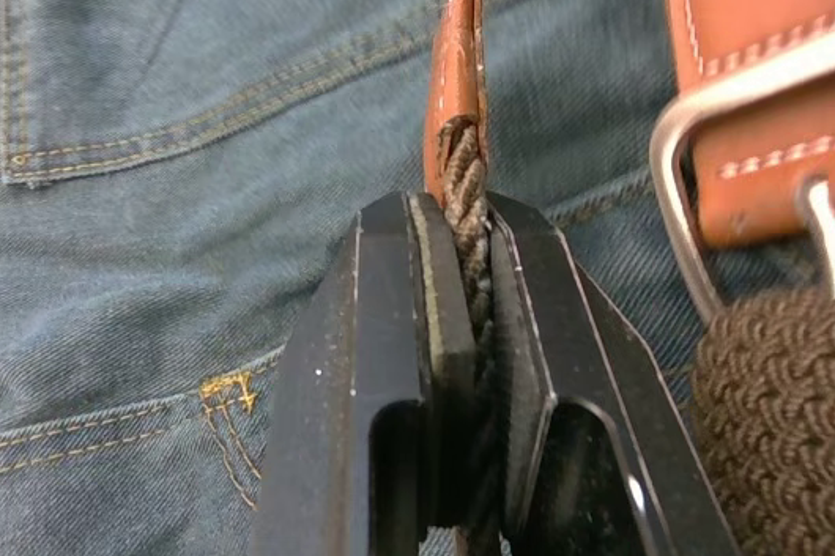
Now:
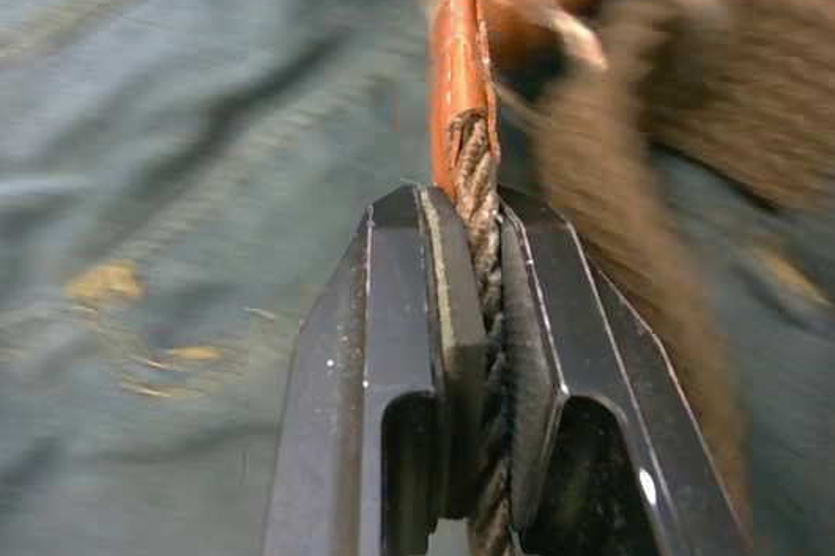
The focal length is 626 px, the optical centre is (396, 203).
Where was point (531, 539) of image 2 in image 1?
on the gripper
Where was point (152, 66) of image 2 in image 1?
[288, 184]
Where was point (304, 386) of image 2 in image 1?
on the gripper
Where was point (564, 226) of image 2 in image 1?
on the gripper
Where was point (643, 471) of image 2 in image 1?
on the gripper
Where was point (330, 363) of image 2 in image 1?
on the gripper
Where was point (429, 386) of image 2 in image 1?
on the gripper
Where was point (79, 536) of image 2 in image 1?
out of view
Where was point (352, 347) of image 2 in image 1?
on the gripper
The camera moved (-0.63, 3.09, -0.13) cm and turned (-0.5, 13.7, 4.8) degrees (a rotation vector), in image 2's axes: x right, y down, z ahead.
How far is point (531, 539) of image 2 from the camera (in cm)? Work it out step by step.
Match in image 1: it moves with the camera, so can't triangulate
Estimated depth ≈ 6.3 cm
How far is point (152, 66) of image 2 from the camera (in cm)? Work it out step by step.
Match in image 1: (288, 184)
Lens distortion: small
Without the rotation = (288, 184) rotated by (0.5, -13.7, -4.8) degrees = (122, 193)
Parallax in y = 193 - 66 = 127 px
Pixels from centre = 193 - 203 = -10 px
Depth = (focal length × move down - pixels from centre × move ahead) / parallax = (626 × 3.09 - (-10) × (-0.13)) / 127 = (1934.34 - 1.3) / 127 = 1933.04 / 127 = 15.2 cm
